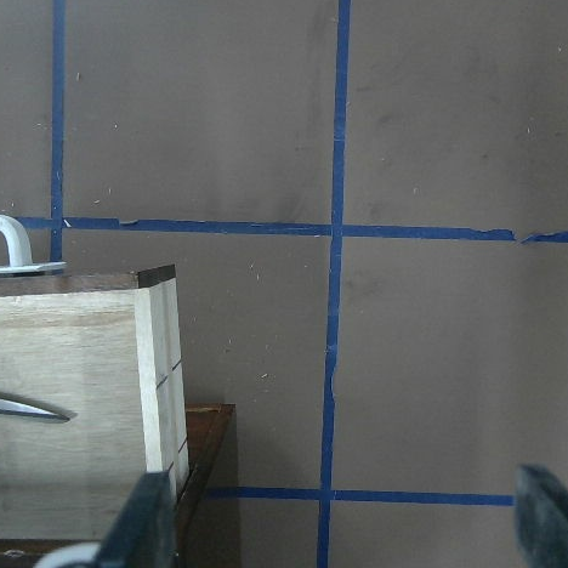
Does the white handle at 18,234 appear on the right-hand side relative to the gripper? No
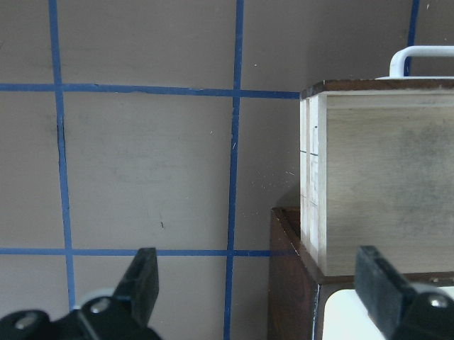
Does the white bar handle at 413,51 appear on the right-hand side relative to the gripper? Yes
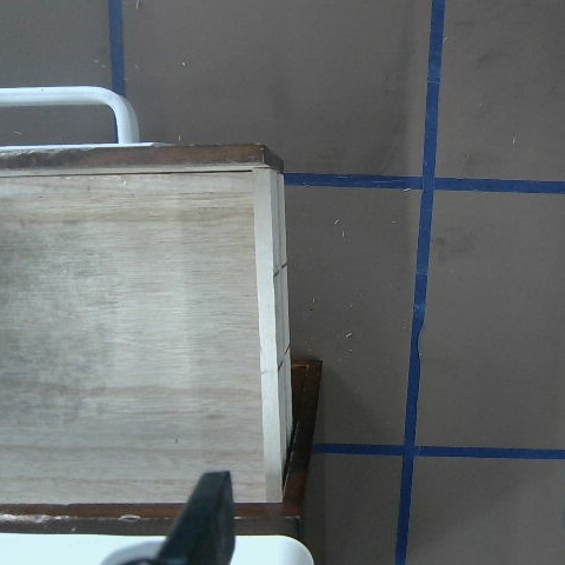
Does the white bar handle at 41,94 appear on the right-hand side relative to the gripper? No
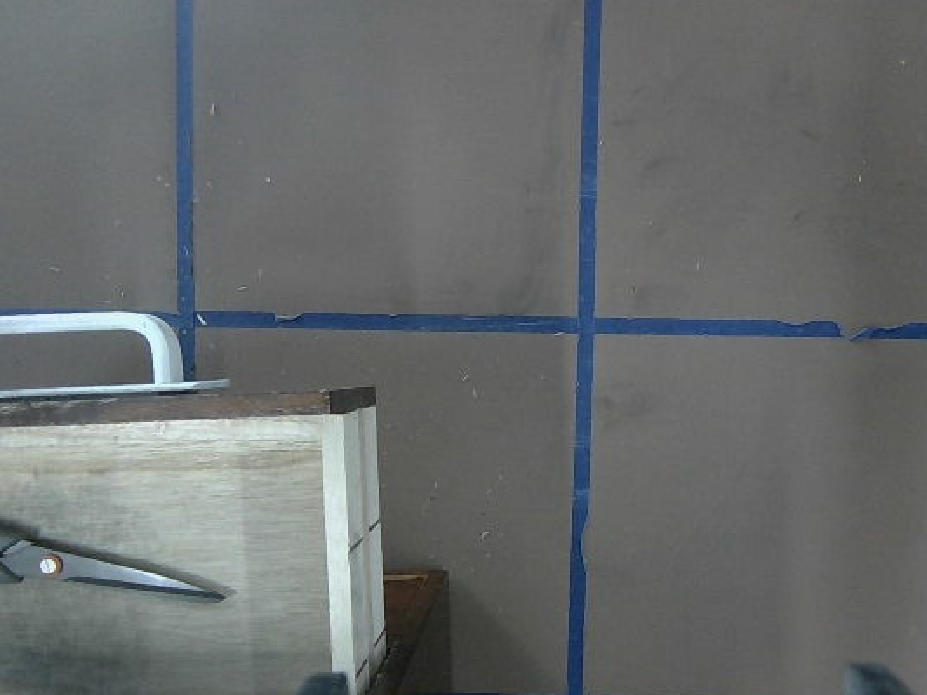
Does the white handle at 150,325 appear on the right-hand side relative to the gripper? No
